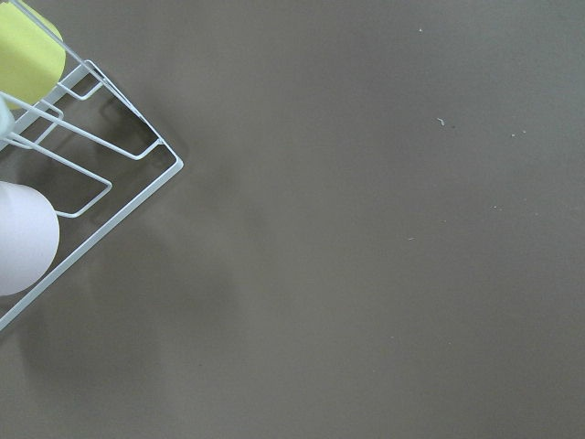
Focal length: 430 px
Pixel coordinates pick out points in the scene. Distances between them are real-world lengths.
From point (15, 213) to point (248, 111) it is 0.20 m.
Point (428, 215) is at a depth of 0.36 m.
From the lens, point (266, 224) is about 0.37 m away.
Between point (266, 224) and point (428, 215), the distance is 0.14 m.
